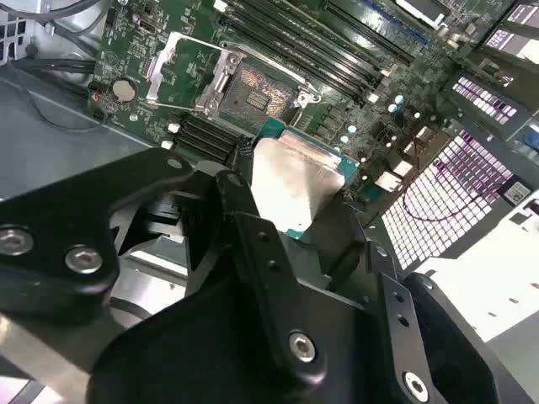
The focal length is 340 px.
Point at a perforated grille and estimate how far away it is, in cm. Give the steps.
Position in the image: (463, 178)
Edge pixels: (396, 255), (490, 155)
Apparent size = sqrt((490 - 396)^2 + (255 - 155)^2) = 137 px
Physical size: about 11.0 cm
Depth = focal length * physical size / apparent size = 340 * 11.0 / 137 = 27.3 cm
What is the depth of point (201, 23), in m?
0.277
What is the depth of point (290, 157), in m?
0.140
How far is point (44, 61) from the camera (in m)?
0.302
